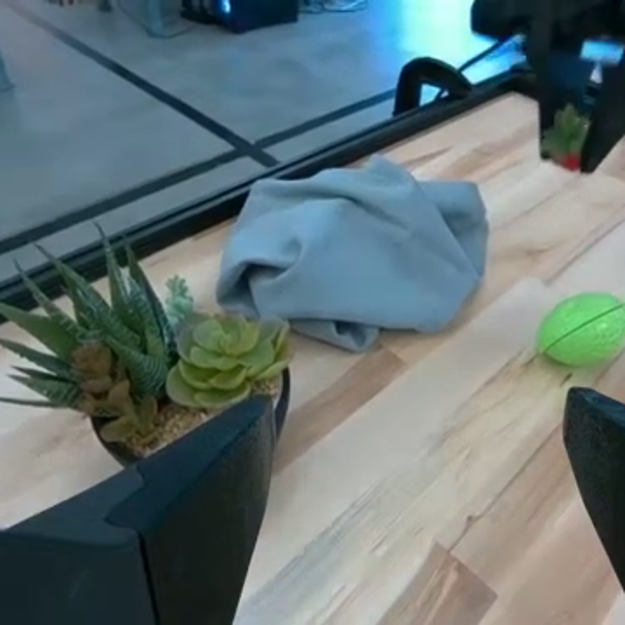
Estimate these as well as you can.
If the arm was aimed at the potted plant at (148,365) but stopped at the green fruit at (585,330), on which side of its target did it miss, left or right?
right

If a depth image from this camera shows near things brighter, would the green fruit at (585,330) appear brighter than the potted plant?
no

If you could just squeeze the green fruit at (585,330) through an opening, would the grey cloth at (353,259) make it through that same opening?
no

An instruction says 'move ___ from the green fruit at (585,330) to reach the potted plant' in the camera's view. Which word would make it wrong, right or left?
right

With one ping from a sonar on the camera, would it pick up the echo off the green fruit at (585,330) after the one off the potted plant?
yes

